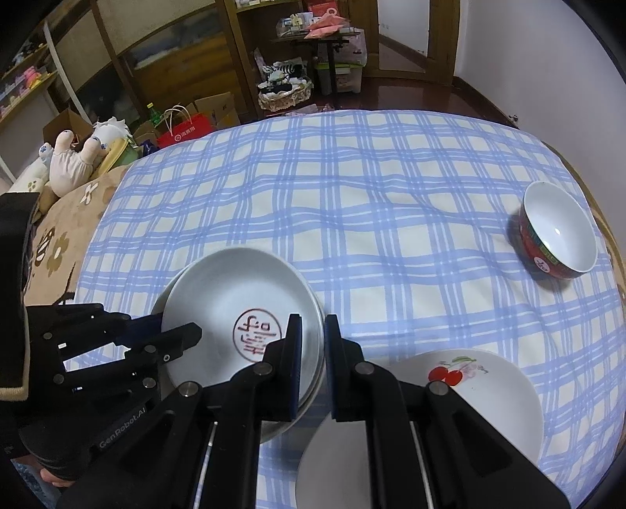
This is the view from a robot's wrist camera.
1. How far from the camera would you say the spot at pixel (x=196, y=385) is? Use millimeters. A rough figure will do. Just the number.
66
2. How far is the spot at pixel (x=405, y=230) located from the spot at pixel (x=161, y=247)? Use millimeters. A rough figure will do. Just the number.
279
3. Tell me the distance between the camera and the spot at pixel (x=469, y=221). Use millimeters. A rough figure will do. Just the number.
209
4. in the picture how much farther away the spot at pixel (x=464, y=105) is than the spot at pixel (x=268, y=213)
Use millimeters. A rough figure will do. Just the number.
981
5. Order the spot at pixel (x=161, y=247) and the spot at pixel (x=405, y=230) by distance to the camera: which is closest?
spot at pixel (x=405, y=230)
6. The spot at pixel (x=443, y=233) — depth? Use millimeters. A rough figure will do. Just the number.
198
